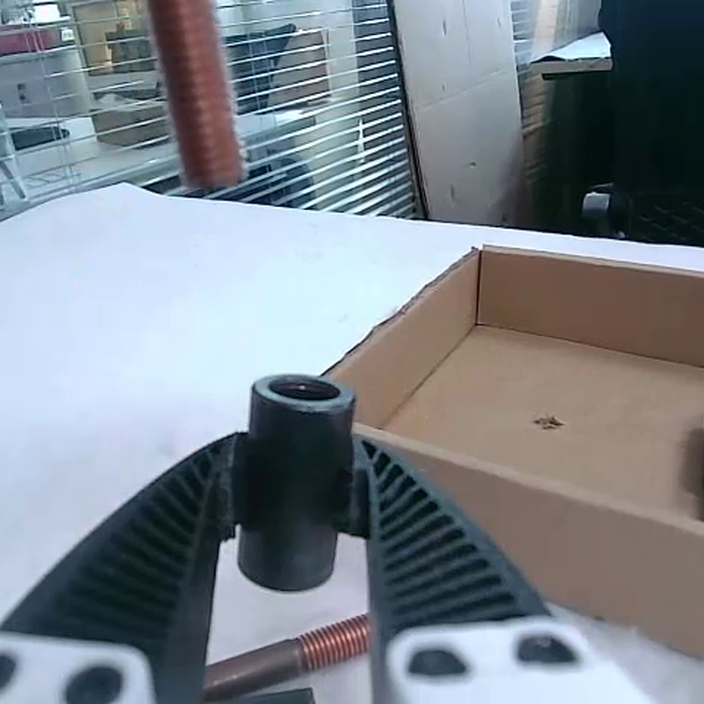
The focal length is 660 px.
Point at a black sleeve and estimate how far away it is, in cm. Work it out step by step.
Position in the image: (298, 477)
Endpoints: (294, 374), (302, 589)
Apparent size = √((302 − 294)² + (589 − 374)²) = 215 px
Physical size ≈ 4.1 cm
Distance from the camera = focal length × physical size / apparent size = 660 × 4.1 / 215 = 12.6 cm
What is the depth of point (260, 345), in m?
0.359
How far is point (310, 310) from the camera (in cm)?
39.0
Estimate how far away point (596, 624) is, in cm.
18.4
